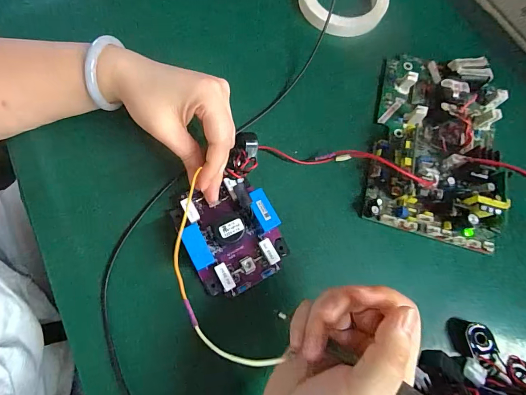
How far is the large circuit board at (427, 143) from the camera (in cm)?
33.6
